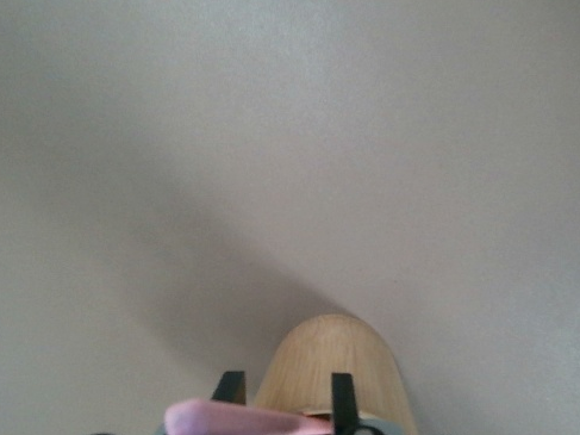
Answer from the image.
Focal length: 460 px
What's the z-distance of the chopstick at (241,423) from the camera? Roughly is fine. Tell me briefly.

Approximately 5 in.

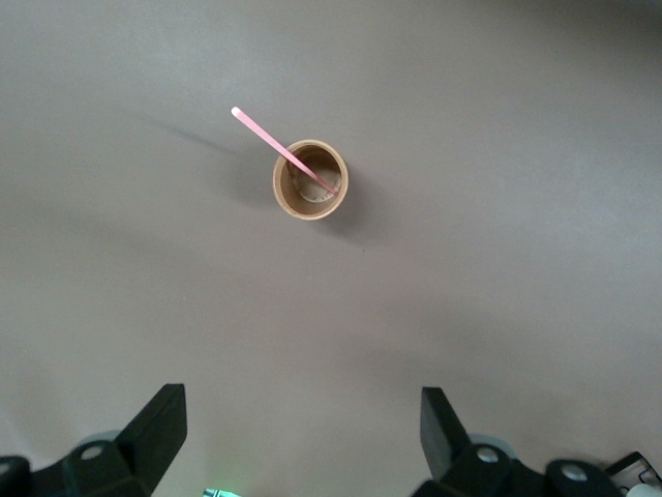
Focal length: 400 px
What's the z-distance of the spot at (111,189) from the camera? Roughly is fine. Tell me briefly.

Approximately 22 in.

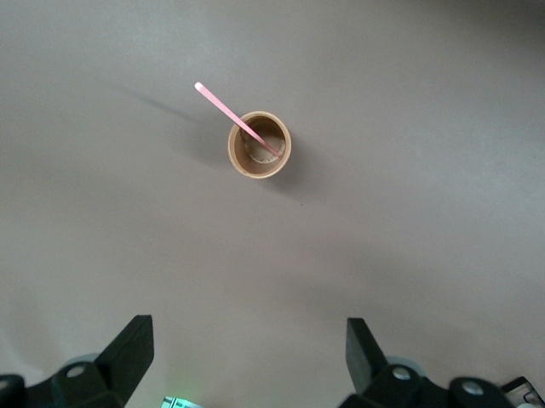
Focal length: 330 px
What's the z-distance of the pinkish-red chopstick at (235,119) from the camera? Roughly is fine. Tell me briefly.

Approximately 16 in.

